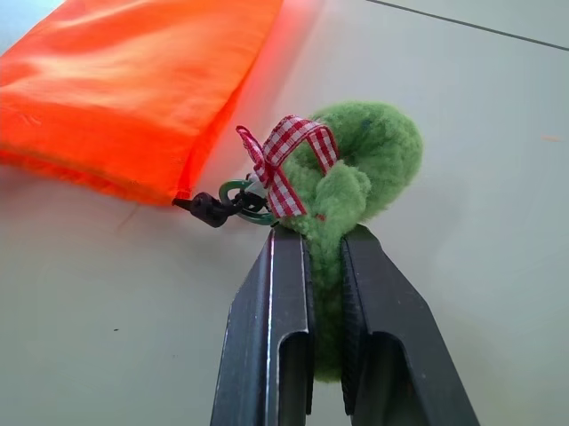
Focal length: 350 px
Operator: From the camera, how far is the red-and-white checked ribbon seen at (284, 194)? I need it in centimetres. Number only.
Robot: 8.4
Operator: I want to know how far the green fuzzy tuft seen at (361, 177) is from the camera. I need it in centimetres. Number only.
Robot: 8.7
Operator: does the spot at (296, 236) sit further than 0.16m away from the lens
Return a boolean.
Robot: false
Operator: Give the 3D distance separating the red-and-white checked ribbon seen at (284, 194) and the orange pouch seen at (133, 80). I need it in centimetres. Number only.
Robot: 12.8
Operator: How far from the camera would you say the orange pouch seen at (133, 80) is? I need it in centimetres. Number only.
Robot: 17.1
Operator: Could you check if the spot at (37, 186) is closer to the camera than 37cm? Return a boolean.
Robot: true
